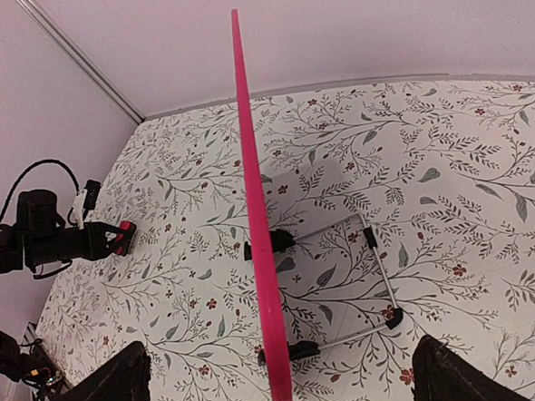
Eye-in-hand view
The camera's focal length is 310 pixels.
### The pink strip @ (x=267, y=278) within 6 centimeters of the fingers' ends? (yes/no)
yes

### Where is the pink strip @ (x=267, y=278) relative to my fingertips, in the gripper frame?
0.4 centimeters left; 2.9 centimeters up; 0.9 centimeters forward

